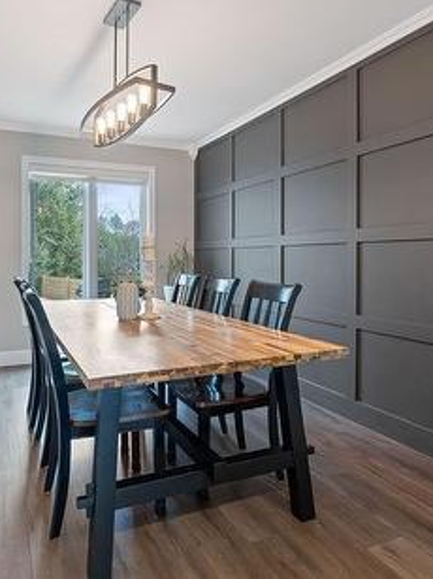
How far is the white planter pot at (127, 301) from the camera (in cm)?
244.5
